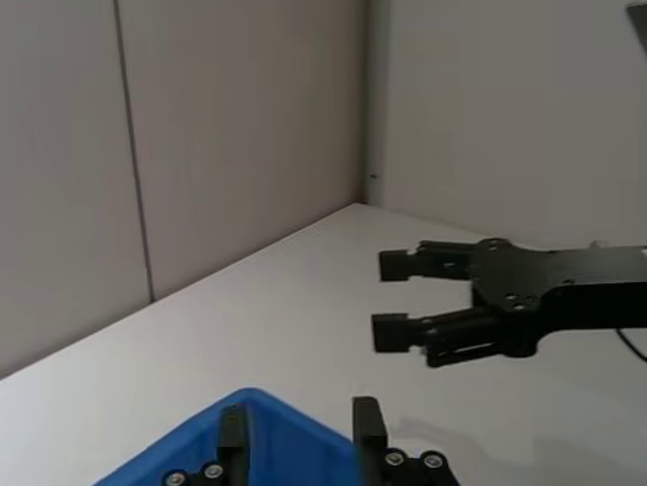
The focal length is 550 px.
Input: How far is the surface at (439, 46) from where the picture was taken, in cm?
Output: 74.8
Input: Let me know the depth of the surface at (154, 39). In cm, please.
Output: 51.9
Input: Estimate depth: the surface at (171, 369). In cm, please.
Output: 48.8
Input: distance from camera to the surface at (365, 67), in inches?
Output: 32.5
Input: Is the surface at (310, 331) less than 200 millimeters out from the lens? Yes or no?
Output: No
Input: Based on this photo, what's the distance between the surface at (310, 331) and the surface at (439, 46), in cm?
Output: 43.5
